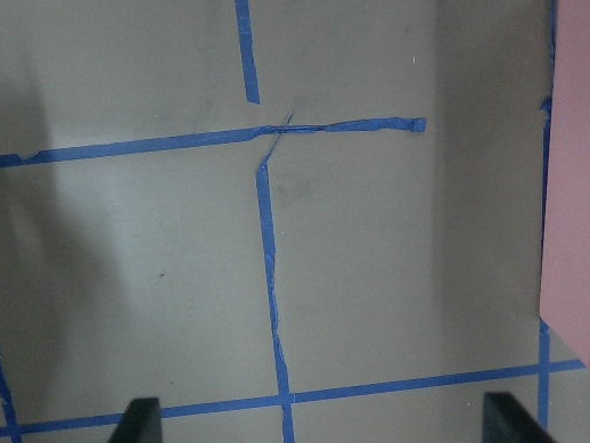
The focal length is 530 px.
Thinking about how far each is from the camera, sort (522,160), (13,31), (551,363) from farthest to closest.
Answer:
(551,363) > (522,160) > (13,31)

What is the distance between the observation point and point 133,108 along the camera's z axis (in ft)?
1.33

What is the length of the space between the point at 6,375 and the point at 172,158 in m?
0.24

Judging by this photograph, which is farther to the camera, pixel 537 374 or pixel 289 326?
pixel 537 374

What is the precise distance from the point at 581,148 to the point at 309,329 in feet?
0.84

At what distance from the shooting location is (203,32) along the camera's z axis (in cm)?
39.8

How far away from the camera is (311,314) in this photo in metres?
0.46

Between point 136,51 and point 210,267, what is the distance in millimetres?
180

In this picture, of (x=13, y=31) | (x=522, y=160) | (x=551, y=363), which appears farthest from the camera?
(x=551, y=363)

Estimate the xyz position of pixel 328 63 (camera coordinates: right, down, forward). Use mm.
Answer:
(26, -123, 411)

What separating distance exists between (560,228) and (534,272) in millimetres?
56

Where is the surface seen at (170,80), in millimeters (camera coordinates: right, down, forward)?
(-96, -109, 404)

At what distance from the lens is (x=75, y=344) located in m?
0.45

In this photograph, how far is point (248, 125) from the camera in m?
0.42

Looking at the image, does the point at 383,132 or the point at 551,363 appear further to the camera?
the point at 551,363

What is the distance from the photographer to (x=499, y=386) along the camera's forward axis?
19.27 inches

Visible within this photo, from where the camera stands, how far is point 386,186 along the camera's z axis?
1.435 feet

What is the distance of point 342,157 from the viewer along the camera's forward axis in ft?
1.41

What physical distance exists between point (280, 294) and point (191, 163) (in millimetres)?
133

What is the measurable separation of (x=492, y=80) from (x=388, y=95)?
84mm

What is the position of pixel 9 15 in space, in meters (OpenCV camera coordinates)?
(-0.212, -0.153, 0.384)

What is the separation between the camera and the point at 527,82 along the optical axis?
427 mm

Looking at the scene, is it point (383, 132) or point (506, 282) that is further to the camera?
point (506, 282)
